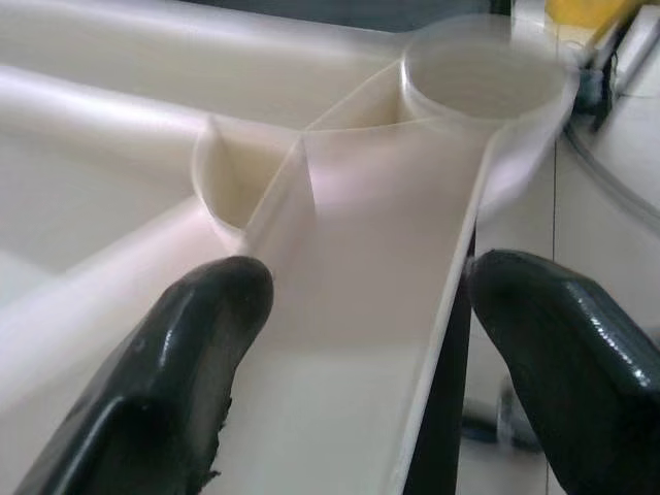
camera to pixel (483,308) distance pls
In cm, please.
approximately 9.6cm
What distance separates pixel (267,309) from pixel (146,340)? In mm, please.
approximately 41mm
